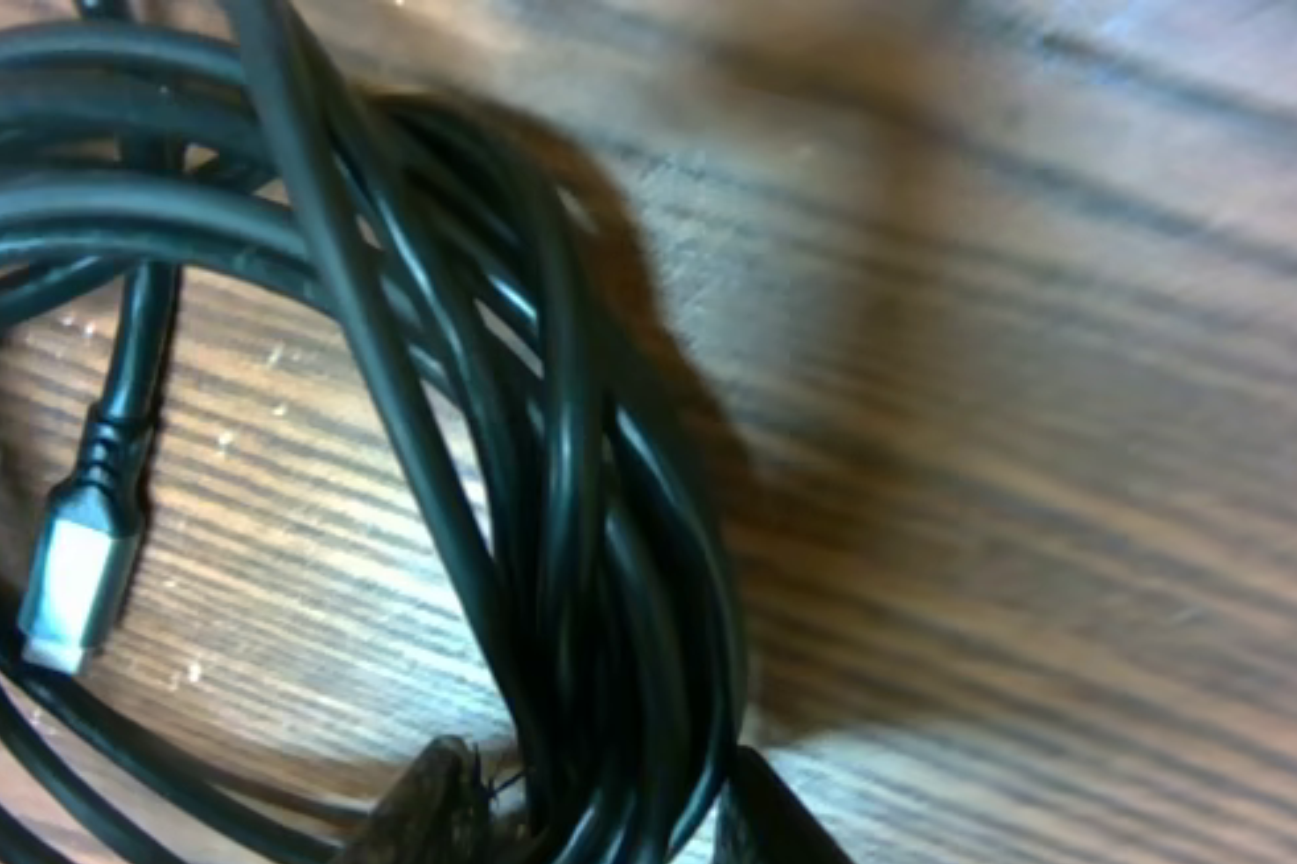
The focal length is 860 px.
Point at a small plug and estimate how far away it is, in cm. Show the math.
Position in the image: (96, 511)
Edge pixels: (43, 529), (135, 553)
Size in the image = √((135 - 43)² + (553 - 529)²) = 95 px
Physical size ≈ 1.2 cm
Distance = focal length · physical size / size in the image = 860 · 1.2 / 95 = 10.9 cm
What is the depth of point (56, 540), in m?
0.111
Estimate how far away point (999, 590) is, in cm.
9.0
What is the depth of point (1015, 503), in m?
0.087
